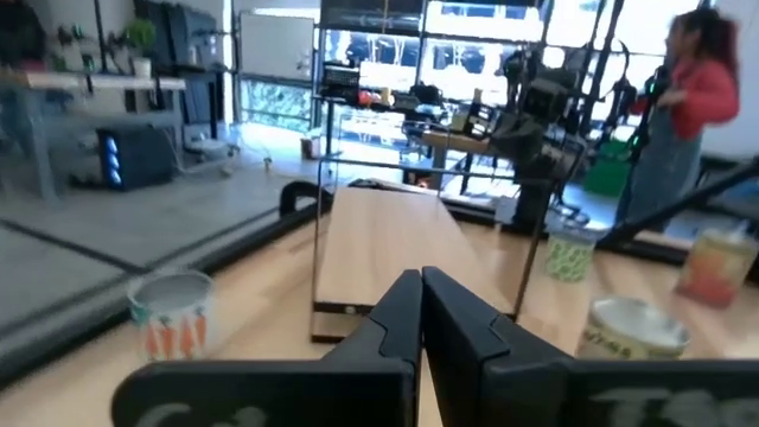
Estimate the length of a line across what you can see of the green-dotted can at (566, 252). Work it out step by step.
Physical span: about 6.2 cm
Opposite edges: (548, 248), (592, 258)
Span in the image = sqrt((592 - 548)^2 + (258 - 248)^2) = 45 px
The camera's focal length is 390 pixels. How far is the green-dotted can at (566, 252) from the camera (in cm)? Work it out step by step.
Depth = focal length * physical span / span in the image = 390 * 6.2 / 45 = 53.7 cm
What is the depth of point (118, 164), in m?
2.821
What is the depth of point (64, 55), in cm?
285.5
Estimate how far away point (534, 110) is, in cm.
56.6
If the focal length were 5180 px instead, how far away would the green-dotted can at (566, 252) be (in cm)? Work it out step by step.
Depth = focal length * physical span / span in the image = 5180 * 6.2 / 45 = 713.7 cm
